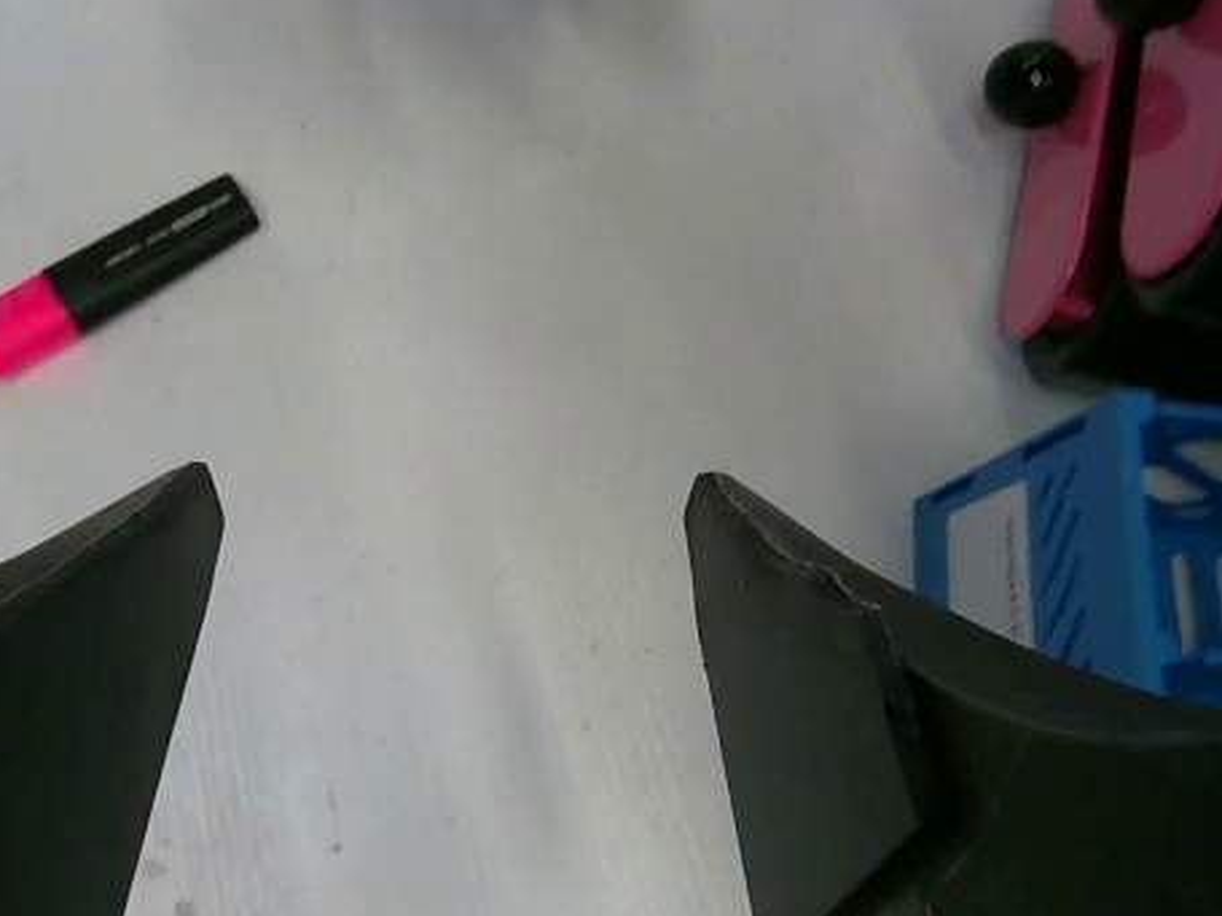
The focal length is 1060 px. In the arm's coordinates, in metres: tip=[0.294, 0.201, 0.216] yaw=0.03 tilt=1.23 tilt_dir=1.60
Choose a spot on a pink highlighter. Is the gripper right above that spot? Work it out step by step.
Pink highlighter: at (108, 275)
Spot straight below the gripper: (462, 644)
Offset right in the image ≈ -0.124 m
Offset up in the image ≈ 0.118 m
Image right, in the arm's axes = (cos(yaw), sin(yaw)) = (cos(0.03), sin(0.03)) = (1.000, 0.030)
Image up, in the arm's axes = (-sin(yaw), cos(yaw)) = (-0.030, 1.000)
Move = offset right × image right + offset up × image up = -0.124 × (1.000, 0.030) + 0.118 × (-0.030, 1.000) = (-0.128, 0.114) m
New position = tip + move = (0.294, 0.201) + (-0.128, 0.114) = (0.166, 0.315) m
Length of the move = √((-0.128)² + 0.114²) = 0.171 m
Lined up (within 0.02 m)? 0.171 ≥ 0.02, so no
